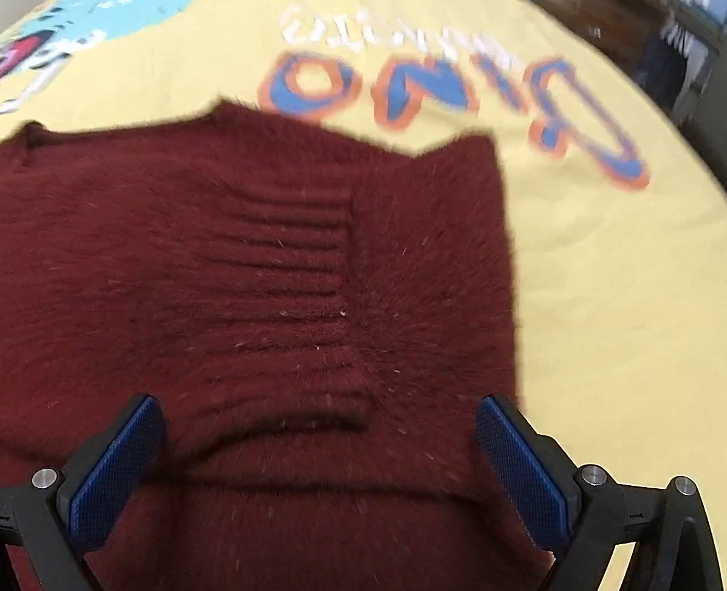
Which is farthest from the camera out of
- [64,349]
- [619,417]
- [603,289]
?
[603,289]

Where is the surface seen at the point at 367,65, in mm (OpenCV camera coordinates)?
(8, -193, 277)

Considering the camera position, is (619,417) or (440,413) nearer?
(440,413)

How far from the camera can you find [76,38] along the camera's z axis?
33.0 cm

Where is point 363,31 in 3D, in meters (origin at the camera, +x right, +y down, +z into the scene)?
(0.008, -0.275, 0.324)

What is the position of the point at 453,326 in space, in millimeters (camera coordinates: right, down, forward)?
(37, 13, 149)

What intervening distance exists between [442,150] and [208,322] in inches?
5.50

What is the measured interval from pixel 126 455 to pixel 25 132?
28.4 cm

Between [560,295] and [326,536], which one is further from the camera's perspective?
[560,295]

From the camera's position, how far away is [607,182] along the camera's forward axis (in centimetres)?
23.8

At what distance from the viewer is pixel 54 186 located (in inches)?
6.17

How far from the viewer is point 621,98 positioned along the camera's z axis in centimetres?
35.7

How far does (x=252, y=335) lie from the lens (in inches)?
5.67

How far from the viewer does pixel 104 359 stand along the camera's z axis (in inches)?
5.18

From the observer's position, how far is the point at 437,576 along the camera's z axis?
4.42 inches

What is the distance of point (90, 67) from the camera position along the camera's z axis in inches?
10.74

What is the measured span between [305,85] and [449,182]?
0.508 ft

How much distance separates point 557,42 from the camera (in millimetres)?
427

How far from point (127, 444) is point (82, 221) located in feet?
0.434

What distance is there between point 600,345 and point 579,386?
0.097 ft

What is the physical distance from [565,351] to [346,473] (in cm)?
12.2

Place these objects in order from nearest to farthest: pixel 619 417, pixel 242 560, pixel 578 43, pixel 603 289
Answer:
1. pixel 242 560
2. pixel 619 417
3. pixel 603 289
4. pixel 578 43
